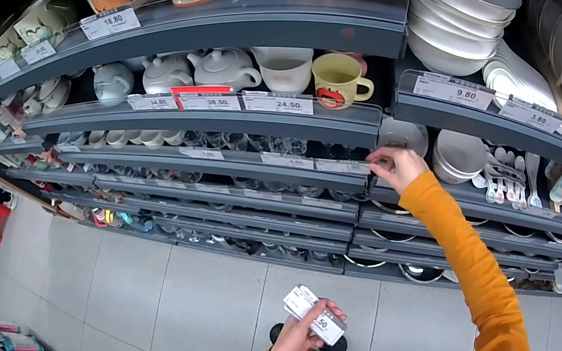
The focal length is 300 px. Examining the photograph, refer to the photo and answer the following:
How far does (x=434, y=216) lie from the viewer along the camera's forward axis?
396mm

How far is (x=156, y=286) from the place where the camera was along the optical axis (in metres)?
1.54

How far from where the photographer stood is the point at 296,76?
37.9cm

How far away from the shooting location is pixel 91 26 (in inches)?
11.78

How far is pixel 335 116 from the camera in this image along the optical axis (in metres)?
0.42

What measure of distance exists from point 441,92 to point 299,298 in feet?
1.16

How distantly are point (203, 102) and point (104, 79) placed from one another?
0.21 m

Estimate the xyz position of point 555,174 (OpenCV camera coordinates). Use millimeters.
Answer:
(672, -41, 495)

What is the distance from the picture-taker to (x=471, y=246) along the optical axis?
353 millimetres

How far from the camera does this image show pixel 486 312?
0.31 metres

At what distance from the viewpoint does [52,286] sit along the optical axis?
67.41 inches

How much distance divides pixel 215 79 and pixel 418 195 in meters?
0.36

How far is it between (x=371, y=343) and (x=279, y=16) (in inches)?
58.06

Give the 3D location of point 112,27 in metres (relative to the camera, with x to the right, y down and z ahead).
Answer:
(-0.214, -0.200, 0.303)

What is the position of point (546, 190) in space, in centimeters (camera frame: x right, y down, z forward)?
(64.1, 0.1, 50.4)

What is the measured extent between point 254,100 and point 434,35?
0.26 m

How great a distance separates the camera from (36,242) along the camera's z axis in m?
1.86
